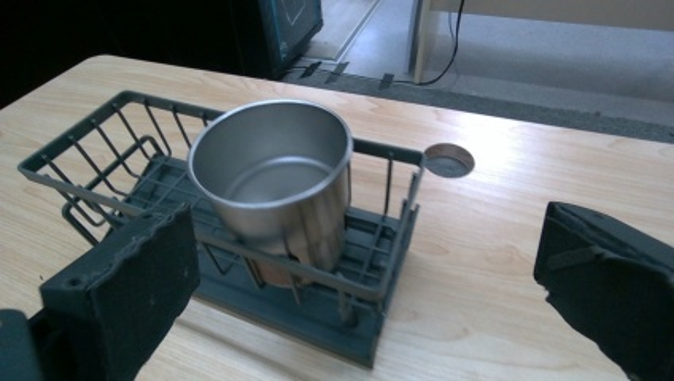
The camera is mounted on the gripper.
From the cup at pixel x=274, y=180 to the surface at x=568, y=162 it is 28 centimeters.
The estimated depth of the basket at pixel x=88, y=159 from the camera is 24 centimeters.
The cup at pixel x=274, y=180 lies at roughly 21 centimeters from the camera.
